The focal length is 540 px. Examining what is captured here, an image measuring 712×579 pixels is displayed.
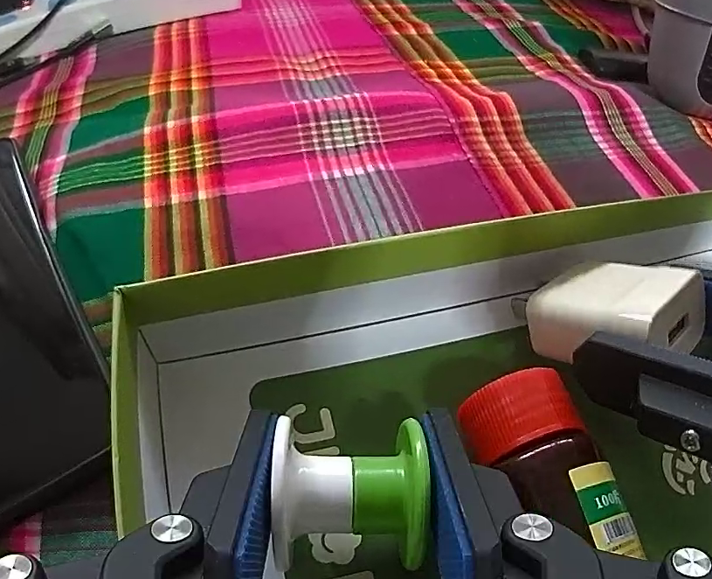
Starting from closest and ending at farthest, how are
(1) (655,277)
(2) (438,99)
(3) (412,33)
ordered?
(1) (655,277)
(2) (438,99)
(3) (412,33)

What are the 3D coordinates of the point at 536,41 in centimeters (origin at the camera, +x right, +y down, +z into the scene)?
(10.9, -14.8, 28.7)

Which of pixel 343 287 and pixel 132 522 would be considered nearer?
pixel 132 522

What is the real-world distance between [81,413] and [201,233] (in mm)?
75

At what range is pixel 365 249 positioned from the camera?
131mm

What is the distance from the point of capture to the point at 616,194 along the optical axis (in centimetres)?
20.3

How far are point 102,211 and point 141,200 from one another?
15 mm

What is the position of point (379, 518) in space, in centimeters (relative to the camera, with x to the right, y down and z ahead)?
(0.5, 4.5, 9.9)

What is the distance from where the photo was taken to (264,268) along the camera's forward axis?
12.7 cm

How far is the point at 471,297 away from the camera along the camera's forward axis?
15.7 centimetres

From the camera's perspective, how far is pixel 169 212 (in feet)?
0.60

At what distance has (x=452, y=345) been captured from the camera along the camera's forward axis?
0.15 meters

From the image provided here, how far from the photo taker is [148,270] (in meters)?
0.17

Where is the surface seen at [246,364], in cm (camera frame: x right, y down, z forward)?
(-3.0, 2.1, 14.6)

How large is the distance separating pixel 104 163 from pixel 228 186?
0.06 metres

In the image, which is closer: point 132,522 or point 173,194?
point 132,522

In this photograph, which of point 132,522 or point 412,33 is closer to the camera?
point 132,522

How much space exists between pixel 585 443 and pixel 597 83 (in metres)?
0.22

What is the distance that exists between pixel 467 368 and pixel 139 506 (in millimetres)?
94

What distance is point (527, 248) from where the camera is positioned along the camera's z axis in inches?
5.81

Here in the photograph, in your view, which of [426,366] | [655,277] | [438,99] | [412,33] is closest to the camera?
[655,277]

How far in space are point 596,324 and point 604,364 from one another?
0.01 meters

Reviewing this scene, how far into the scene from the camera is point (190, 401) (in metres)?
0.14
